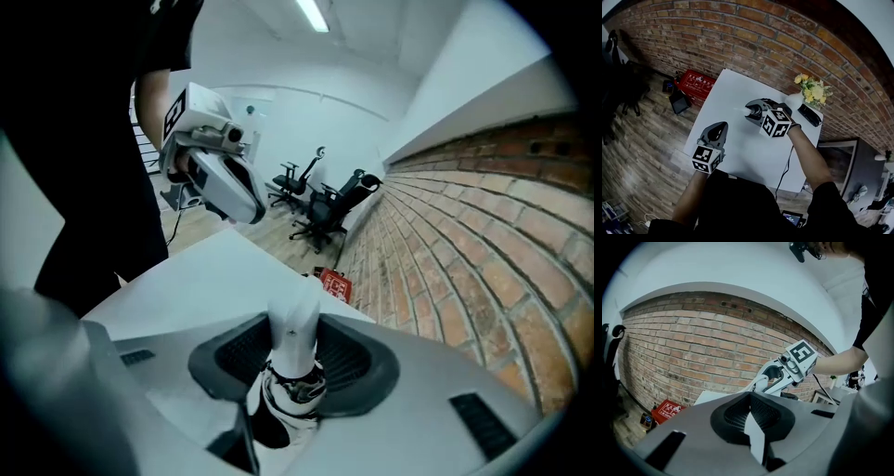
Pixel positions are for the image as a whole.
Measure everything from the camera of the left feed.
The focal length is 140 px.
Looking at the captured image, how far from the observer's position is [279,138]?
236.7 centimetres

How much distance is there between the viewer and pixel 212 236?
404 mm

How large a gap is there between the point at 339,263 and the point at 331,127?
223.9 centimetres

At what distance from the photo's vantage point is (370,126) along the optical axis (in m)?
1.704

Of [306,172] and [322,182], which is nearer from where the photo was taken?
[306,172]

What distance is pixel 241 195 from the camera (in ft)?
0.397

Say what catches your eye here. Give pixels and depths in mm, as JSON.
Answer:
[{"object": "umbrella", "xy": [294, 342], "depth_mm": 75}]

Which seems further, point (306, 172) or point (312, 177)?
point (312, 177)

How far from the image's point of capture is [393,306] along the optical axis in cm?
35.7

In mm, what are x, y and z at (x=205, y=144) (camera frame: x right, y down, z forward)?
(-100, -109, 119)

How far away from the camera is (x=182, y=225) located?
1.320 metres

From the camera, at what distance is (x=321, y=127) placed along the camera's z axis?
2.004 m

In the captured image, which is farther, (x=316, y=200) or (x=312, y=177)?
(x=312, y=177)

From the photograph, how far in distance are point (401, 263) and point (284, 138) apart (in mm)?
2876

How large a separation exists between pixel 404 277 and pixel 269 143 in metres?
3.143

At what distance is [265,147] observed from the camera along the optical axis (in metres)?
2.541

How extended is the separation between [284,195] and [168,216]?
1.812 m

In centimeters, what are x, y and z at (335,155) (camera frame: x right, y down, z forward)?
(65.6, -151.8, 215.0)
